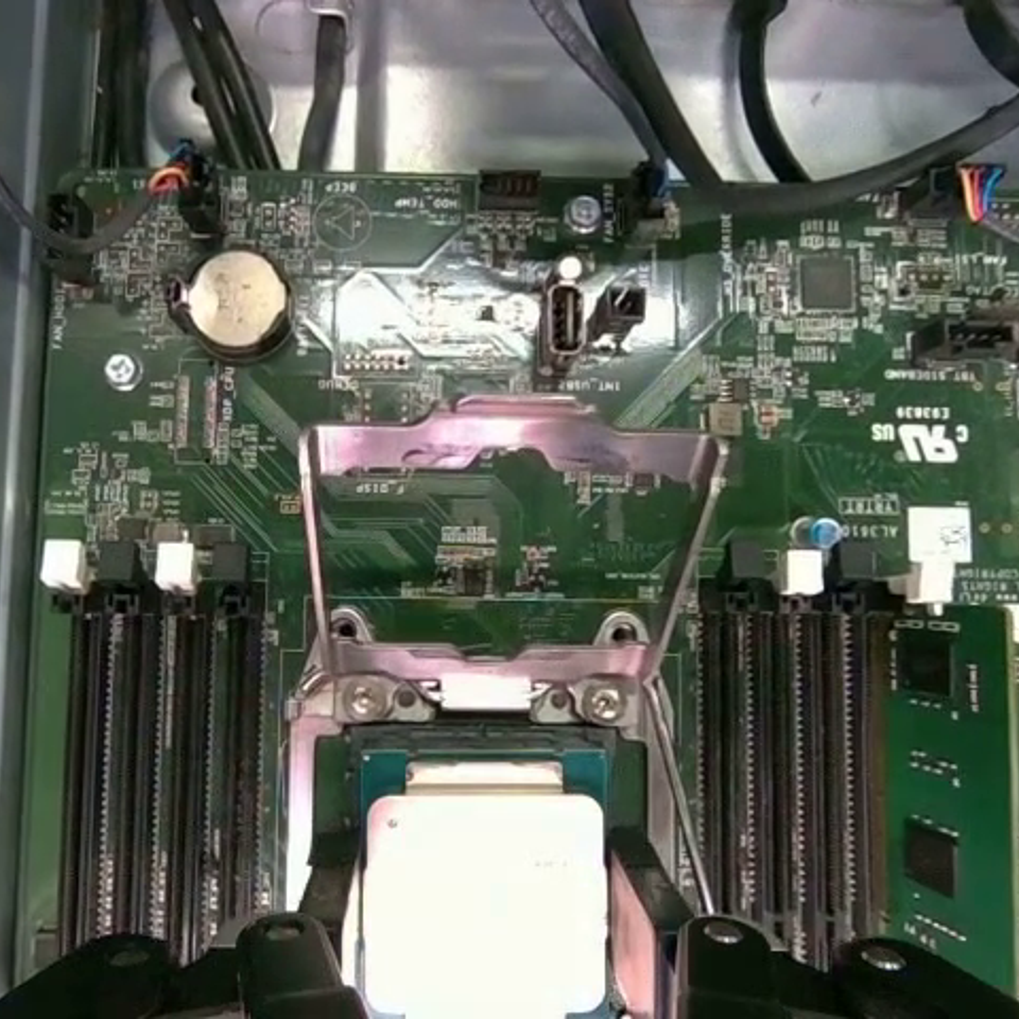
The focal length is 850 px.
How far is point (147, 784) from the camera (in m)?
0.163
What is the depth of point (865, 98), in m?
0.194
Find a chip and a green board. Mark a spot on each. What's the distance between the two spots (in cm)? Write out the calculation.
Chip: at (928, 848), depth: about 14.9 cm
Green board: at (771, 340), depth: about 17.6 cm
Difference in the image plane: about 9.8 cm
Depth difference = 17.6 - 14.9 = 2.7 cm
Straight-line distance = sqrt(difference in the image plane^2 + depth difference^2) = sqrt(9.8^2 + 2.7^2) = 10.2 cm
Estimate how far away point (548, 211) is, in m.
0.178
